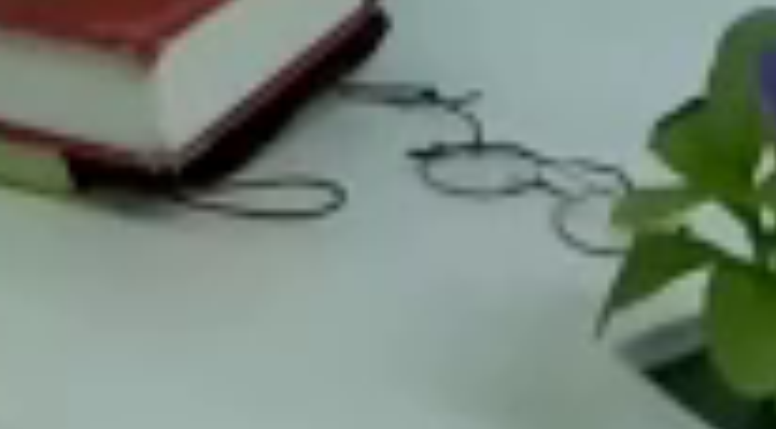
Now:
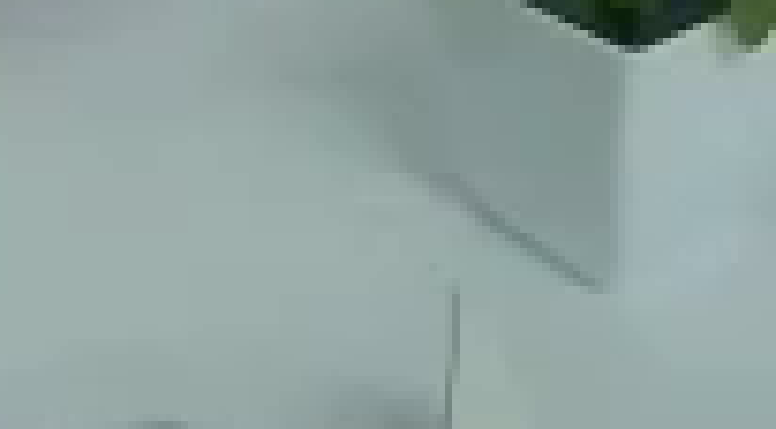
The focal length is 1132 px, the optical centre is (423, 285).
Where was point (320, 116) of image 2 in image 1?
out of view
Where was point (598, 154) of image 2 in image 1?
out of view
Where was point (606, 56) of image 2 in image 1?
out of view
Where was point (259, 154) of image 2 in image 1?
out of view
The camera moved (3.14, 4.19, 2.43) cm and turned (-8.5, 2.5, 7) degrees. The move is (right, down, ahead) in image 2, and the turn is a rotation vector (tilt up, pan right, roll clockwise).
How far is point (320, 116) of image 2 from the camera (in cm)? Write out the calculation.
Match in image 1: out of view, so can't triangulate
Depth by eye ~ 31.9 cm
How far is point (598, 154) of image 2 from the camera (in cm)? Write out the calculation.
Match in image 1: out of view, so can't triangulate
Depth by eye ~ 21.9 cm
